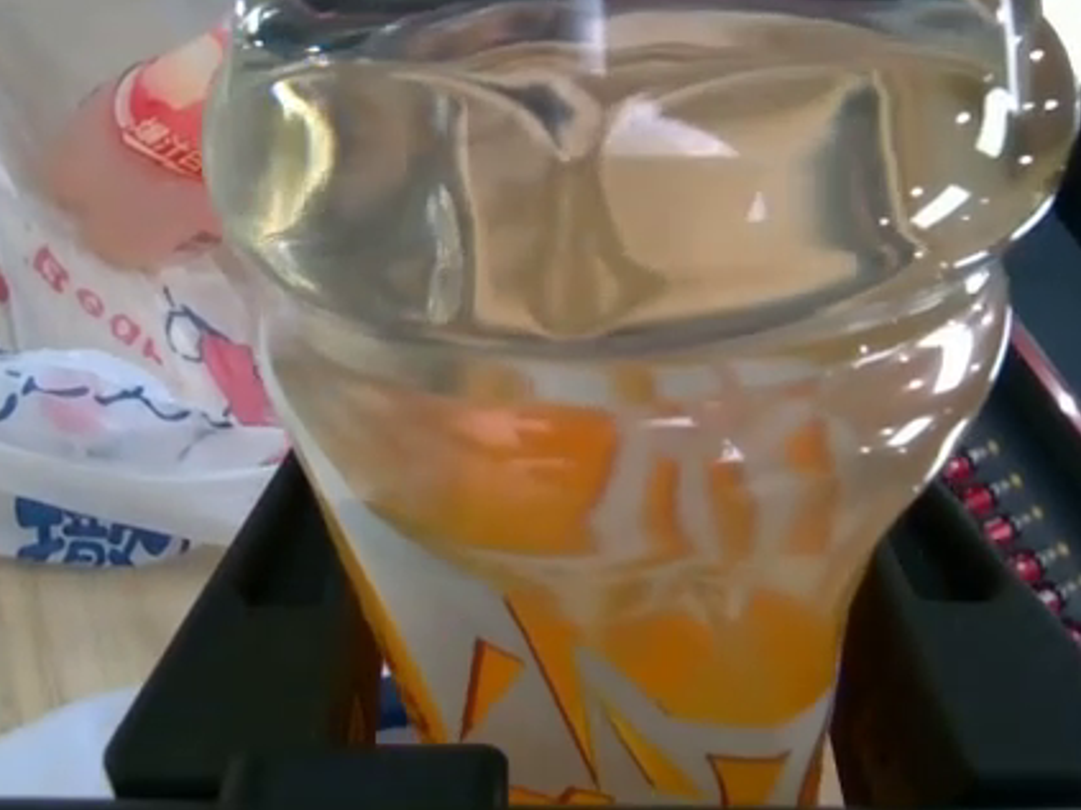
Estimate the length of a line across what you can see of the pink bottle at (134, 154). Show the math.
Actual span ≈ 6.9 cm
Edges: (130, 266), (138, 65)
Span in pixels = √((138 - 130)² + (266 - 65)²) = 201 px
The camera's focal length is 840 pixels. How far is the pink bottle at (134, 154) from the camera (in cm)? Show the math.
Depth = focal length × actual span / span in pixels = 840 × 6.9 / 201 = 28.8 cm
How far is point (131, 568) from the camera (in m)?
0.230
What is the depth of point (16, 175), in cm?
27.8
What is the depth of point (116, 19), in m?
0.321
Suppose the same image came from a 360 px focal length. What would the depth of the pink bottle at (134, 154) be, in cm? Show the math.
Depth = focal length × actual span / span in pixels = 360 × 6.9 / 201 = 12.4 cm
